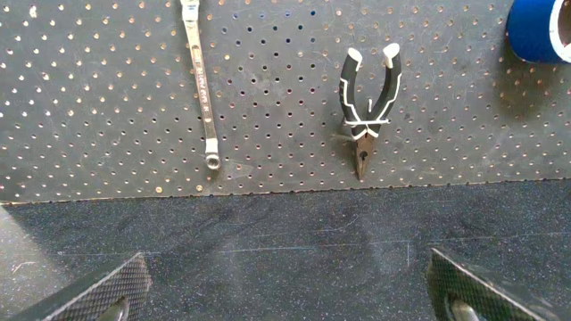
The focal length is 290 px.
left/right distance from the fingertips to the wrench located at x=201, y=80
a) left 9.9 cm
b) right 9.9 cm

a

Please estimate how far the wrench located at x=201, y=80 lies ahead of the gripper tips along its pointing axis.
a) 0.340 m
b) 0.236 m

b

